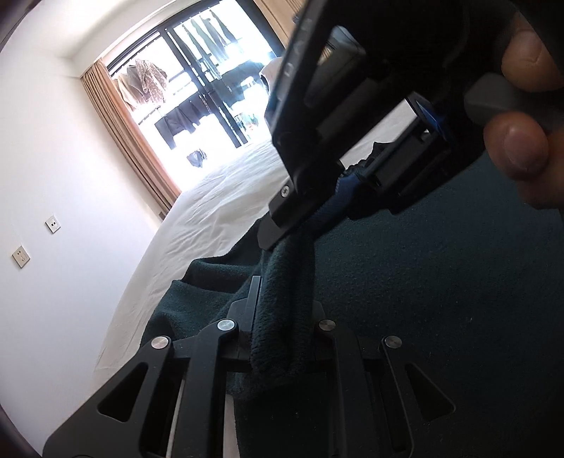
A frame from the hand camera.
**Question:** Say how far point 154,112 is from point 218,52. [feet] Tell me briefly.
**Answer:** About 4.4 feet.

**Question:** Say how far point 181,57 is from point 195,225. [feet] Tell me briefly.
**Answer:** About 8.8 feet.

**Question:** Say how far point 328,242 is from point 144,120. [feet] Tell me briefly.
**Answer:** About 12.1 feet.

**Question:** How far off is point 160,90 from whoever took this picture in feet? Tell me briefly.
**Answer:** Depth: 7.8 feet.

**Question:** How far off is point 181,57 from whoever took this picture in feet? Answer in a sentence.
**Answer:** It's 6.3 feet away.

